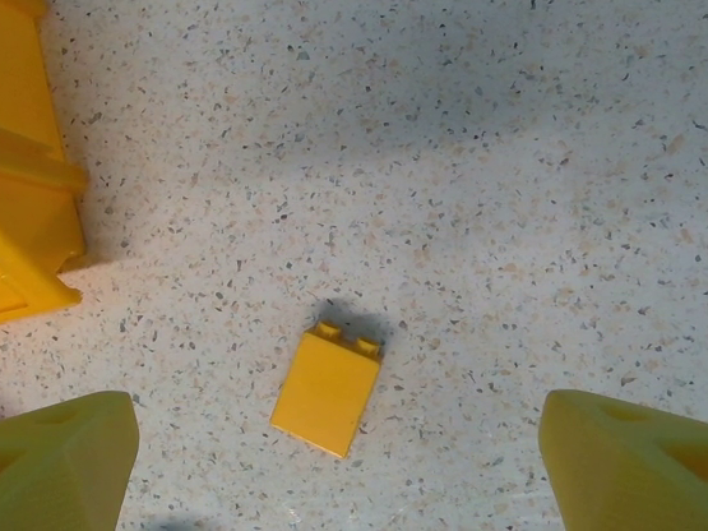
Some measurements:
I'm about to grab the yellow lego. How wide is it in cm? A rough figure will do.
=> Approx. 3 cm
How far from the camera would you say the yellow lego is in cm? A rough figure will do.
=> Approx. 19 cm
